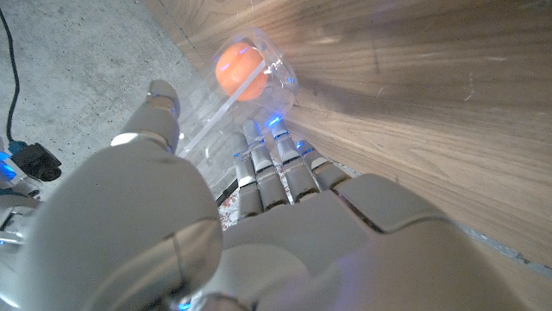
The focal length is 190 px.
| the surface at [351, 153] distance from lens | 11.2 inches |
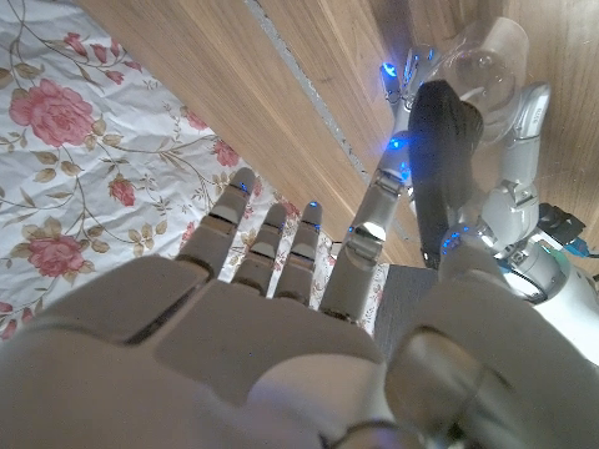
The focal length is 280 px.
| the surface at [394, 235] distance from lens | 28.4 inches |
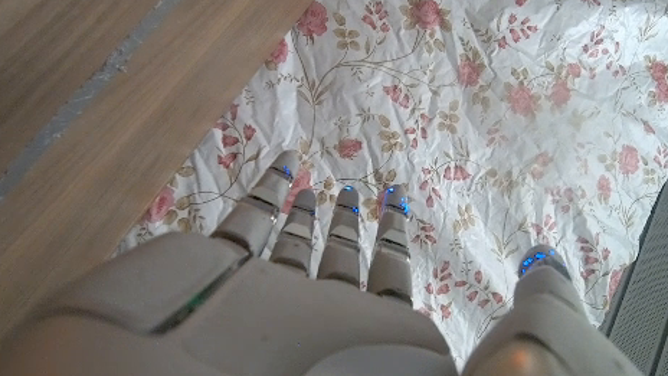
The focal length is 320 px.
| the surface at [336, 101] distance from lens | 22.2 inches |
